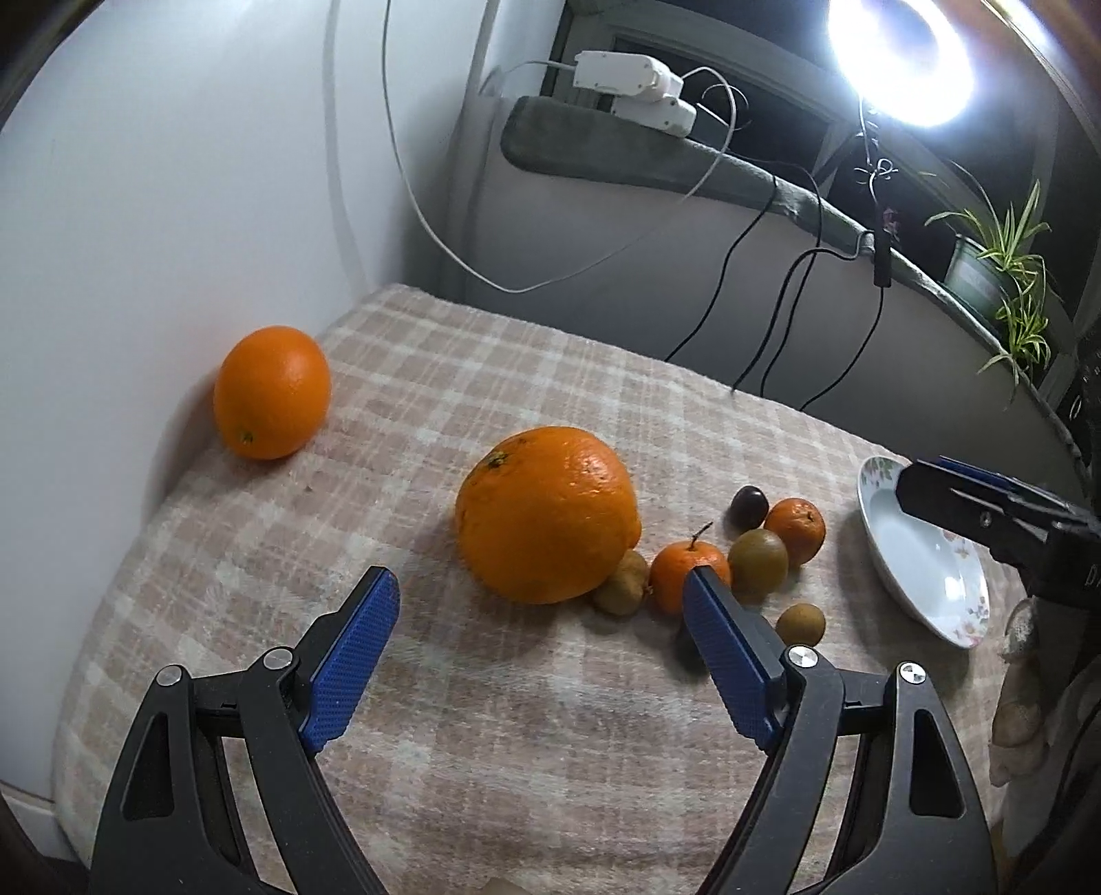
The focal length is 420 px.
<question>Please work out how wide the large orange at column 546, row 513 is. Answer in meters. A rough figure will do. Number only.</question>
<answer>0.07</answer>
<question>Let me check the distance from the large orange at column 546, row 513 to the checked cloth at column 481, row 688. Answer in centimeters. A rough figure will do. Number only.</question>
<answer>7</answer>
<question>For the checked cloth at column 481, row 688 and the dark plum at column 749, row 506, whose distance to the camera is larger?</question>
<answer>dark plum</answer>
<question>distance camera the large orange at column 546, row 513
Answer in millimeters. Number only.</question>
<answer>139</answer>
